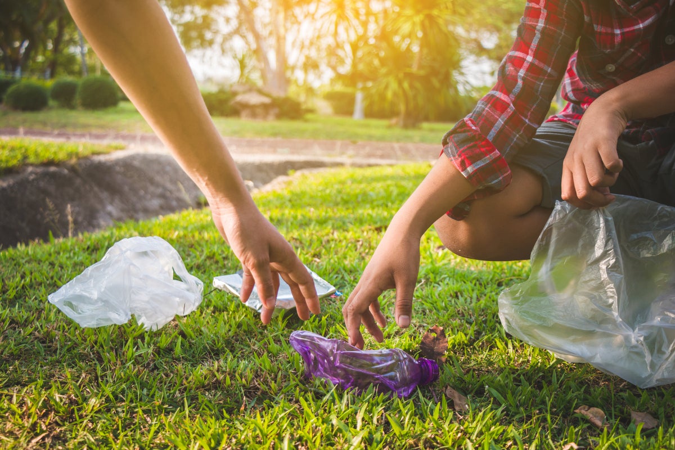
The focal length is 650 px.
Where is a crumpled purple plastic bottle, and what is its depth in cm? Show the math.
Location: (361, 365)
Endpoints: (290, 343), (437, 378)
Span in the image = √((437 - 290)² + (378 - 343)²) = 151 px
Actual span ≈ 20.3 cm
Distance from the camera = focal length × actual span / span in the image = 650 × 20.3 / 151 = 87.4 cm
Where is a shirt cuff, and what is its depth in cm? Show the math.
Location: (477, 158)
Endpoints: (454, 127), (502, 189)
Span in the image = √((502 - 454)² + (189 - 127)²) = 78 px
Actual span ≈ 10.5 cm
Distance from the camera = focal length × actual span / span in the image = 650 × 10.5 / 78 = 87.5 cm
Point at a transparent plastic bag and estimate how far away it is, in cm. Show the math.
Location: (131, 286)
Endpoints: (50, 301), (197, 278)
Span in the image = √((197 - 50)² + (301 - 278)²) = 149 px
Actual span ≈ 23.9 cm
Distance from the camera = focal length × actual span / span in the image = 650 × 23.9 / 149 = 104.3 cm
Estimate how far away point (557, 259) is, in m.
0.934
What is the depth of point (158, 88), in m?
0.719
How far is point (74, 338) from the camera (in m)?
0.982
